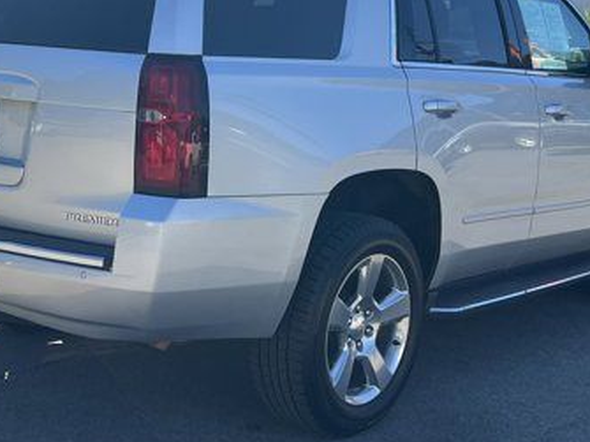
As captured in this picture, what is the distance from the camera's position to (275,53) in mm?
4032

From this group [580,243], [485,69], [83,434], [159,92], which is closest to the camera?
[159,92]

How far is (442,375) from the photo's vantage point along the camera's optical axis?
527 centimetres

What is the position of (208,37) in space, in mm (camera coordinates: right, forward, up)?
(-300, 3795, 637)

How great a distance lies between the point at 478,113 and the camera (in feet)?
16.2

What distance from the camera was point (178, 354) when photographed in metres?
5.26

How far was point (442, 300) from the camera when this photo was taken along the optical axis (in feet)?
16.5

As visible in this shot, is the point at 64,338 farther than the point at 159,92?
Yes

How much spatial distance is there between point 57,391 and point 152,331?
1.12m

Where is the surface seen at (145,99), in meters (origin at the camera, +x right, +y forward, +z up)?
(-0.50, 3.65, 0.41)

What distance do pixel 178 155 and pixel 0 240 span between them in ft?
2.43

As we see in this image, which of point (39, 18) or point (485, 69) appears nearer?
point (39, 18)

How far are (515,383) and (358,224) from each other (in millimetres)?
1405

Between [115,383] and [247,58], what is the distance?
173cm

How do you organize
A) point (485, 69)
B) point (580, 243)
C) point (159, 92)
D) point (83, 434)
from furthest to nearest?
point (580, 243)
point (485, 69)
point (83, 434)
point (159, 92)

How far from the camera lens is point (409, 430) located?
4.57 metres

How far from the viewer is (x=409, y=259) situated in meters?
4.59

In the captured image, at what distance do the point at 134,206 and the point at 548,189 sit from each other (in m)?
2.67

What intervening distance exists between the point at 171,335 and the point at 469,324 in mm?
2738

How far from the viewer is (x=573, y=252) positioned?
6142 millimetres

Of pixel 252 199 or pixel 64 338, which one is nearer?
pixel 252 199

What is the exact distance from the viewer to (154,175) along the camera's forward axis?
367 cm

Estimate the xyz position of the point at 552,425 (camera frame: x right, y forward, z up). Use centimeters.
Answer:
(107, 470, -85)
